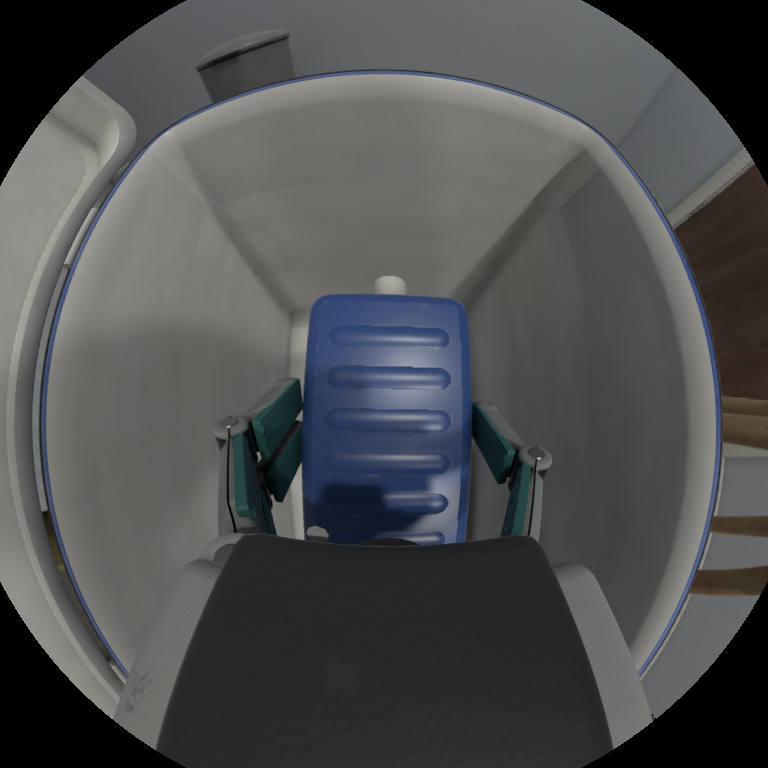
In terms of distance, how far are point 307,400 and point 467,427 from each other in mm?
84

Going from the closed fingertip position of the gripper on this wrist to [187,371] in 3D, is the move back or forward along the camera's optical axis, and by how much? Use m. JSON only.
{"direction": "forward", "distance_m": 0.019}

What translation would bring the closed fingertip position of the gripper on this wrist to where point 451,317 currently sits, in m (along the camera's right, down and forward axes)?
(0.035, -0.058, 0.005)

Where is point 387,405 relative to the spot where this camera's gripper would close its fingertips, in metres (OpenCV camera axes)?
(0.000, -0.011, -0.002)

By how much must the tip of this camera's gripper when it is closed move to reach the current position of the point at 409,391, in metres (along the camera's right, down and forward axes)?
(0.011, -0.018, -0.001)

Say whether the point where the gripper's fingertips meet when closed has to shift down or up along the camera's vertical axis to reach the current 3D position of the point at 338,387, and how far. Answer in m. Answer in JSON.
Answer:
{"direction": "up", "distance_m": 0.020}

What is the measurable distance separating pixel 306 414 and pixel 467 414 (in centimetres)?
8.3

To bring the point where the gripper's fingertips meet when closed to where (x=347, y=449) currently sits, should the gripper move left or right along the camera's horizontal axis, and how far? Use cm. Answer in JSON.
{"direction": "left", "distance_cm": 2.0}

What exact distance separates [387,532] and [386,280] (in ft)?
0.462

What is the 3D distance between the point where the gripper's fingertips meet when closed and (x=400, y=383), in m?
0.023

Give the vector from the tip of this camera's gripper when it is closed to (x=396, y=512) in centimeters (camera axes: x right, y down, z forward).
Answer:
(0.5, 4.4, -1.0)

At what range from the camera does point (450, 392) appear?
131mm

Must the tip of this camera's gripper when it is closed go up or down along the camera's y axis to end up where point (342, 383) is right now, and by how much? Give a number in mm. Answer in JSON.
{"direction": "up", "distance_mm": 22}

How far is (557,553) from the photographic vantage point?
14.7 cm

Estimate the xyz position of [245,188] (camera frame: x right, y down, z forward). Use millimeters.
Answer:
(-108, -153, 143)

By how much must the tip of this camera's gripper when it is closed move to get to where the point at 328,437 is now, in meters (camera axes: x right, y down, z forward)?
(-0.029, 0.005, -0.005)

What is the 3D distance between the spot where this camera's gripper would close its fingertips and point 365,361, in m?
0.035

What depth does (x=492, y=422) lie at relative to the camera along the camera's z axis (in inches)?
4.49

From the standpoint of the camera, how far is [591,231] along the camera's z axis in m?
0.113

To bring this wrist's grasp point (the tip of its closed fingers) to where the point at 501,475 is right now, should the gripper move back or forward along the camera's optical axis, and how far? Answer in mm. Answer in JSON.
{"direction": "back", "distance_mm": 34}
